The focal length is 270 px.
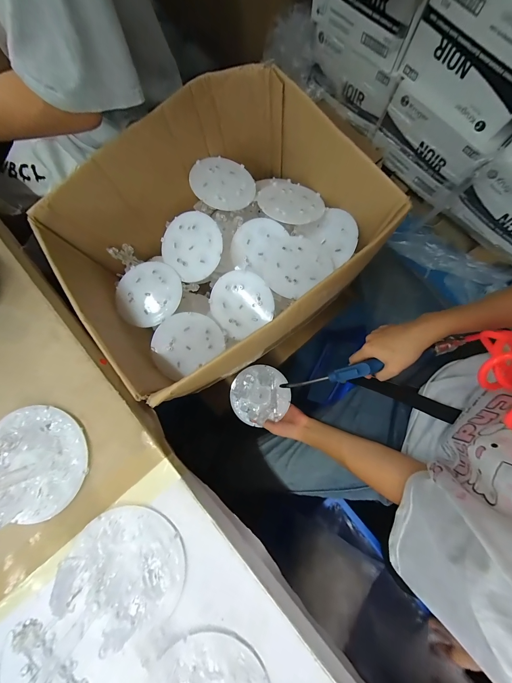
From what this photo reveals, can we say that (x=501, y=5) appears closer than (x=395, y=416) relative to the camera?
No

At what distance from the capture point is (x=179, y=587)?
0.317 metres

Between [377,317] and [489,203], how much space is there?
735mm

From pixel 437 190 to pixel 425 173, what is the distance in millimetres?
79

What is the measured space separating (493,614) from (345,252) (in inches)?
18.62

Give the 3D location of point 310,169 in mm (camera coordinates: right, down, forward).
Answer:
(108, -336, 515)

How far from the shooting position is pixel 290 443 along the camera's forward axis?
1.886ft

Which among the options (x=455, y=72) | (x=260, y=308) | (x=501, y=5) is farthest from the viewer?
(x=455, y=72)

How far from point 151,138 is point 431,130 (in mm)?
962

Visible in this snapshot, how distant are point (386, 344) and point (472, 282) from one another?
1.040 meters

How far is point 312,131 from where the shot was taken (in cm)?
44.9

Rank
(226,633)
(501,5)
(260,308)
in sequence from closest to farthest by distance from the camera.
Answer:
1. (226,633)
2. (260,308)
3. (501,5)

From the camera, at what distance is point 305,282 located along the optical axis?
485 mm

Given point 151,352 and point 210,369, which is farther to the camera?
point 151,352

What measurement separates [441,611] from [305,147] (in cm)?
66.1

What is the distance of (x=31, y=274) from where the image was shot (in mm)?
385

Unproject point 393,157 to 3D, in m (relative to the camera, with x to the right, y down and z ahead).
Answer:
(0.549, -0.732, 1.042)

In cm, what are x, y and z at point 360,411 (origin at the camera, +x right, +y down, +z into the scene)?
(20.8, 13.7, 54.0)

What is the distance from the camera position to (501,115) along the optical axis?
0.735m

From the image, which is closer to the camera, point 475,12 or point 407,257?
point 475,12

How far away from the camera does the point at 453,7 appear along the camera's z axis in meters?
0.664

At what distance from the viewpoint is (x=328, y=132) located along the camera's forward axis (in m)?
0.419

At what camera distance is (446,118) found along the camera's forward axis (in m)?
0.839
